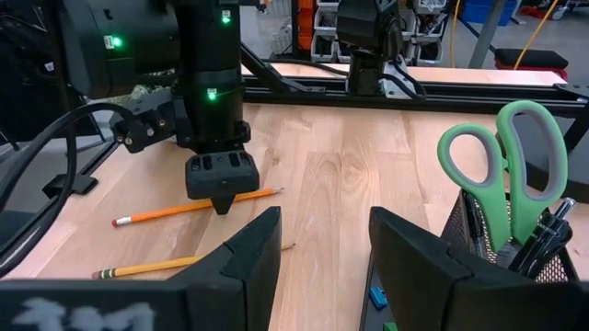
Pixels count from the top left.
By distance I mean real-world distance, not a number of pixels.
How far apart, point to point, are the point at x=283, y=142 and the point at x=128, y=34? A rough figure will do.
The real-world distance between the point at x=283, y=142 and the point at x=128, y=34 is approximately 26 cm.
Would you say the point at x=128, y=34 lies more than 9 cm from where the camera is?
Yep.
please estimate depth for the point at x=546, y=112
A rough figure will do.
By my estimate, the point at x=546, y=112 is 19 cm from the camera.
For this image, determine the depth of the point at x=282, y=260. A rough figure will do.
From the viewpoint of this photo, the point at x=282, y=260 is 29 cm away.
